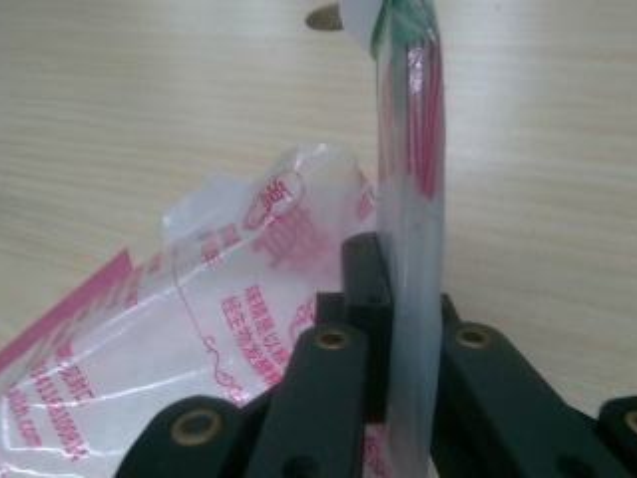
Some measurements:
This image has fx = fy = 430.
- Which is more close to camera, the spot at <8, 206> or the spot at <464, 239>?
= spot at <464, 239>
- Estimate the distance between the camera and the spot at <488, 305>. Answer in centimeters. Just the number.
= 15.0
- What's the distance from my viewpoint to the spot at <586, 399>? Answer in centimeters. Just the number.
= 12.4
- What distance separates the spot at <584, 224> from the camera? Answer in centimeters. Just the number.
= 16.4
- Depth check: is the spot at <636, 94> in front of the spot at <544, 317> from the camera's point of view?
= Nope.
